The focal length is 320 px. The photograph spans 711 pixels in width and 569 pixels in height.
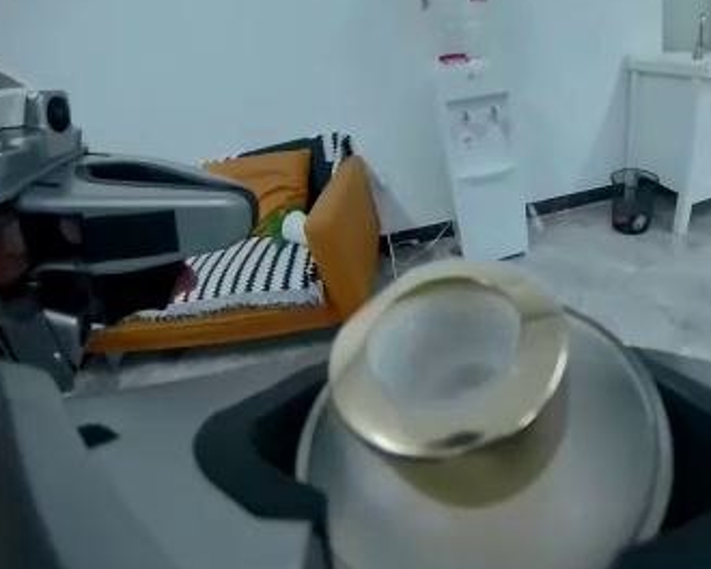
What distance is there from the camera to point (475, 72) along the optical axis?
939 millimetres

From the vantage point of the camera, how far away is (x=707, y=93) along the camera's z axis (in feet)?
2.028

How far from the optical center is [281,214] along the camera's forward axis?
1224 mm

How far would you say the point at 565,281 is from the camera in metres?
1.196

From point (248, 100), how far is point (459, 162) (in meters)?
1.042

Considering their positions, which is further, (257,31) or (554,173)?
(554,173)

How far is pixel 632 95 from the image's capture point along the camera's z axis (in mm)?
1045

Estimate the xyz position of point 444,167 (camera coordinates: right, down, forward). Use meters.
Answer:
(0.420, -0.575, 1.510)

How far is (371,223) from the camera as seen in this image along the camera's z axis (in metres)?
1.558

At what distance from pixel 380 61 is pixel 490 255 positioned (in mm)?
1032

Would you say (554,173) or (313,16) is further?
(554,173)

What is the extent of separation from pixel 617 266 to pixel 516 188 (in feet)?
1.946

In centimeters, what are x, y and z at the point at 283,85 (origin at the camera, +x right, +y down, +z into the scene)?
(-38.8, -86.7, 138.1)

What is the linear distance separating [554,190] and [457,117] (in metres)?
0.853

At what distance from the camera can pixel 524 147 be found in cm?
137.4

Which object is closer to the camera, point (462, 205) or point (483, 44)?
point (483, 44)

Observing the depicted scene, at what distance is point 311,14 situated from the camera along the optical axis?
116.7 centimetres

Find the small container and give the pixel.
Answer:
(464, 451)
